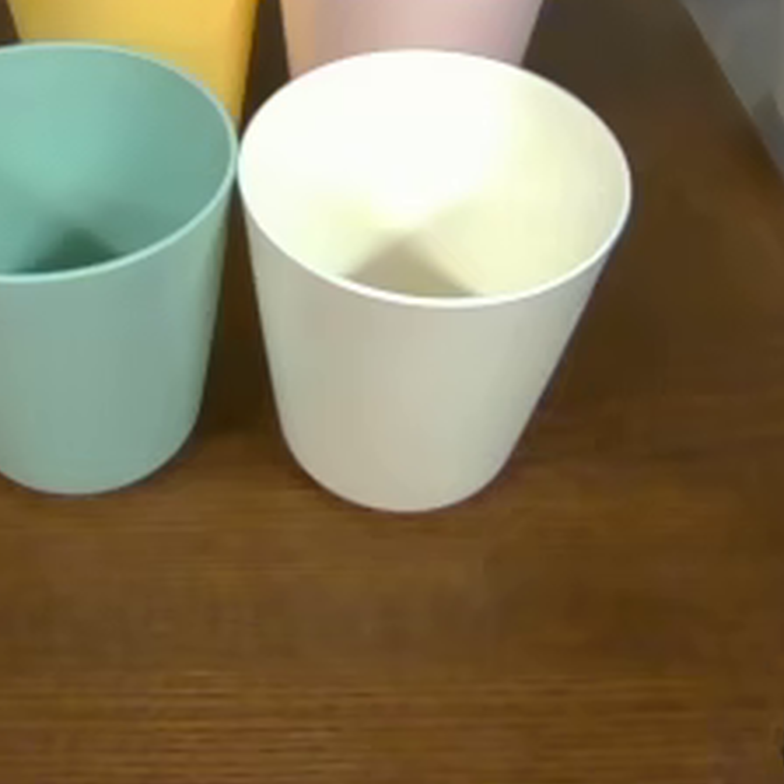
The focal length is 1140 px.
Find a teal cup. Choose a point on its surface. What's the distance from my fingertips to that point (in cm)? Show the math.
Where the fingertips would meet: pixel (253, 704), depth ≈ 9.5 cm
Teal cup: pixel (43, 159), depth ≈ 27.0 cm
Forward = object depth − fingertip depth = 27.0 − 9.5 = 17.5 cm
Right of the fingertips ≈ -5.2 cm
Down from the fingertips ≈ -6.8 cm
Distance = √(forward² + right² + down²) = √(17.5² + (-5.2)² + (-6.8)²) = 19.5 cm
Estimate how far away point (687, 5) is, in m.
0.41
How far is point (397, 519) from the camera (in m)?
0.27
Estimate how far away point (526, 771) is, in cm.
22.6
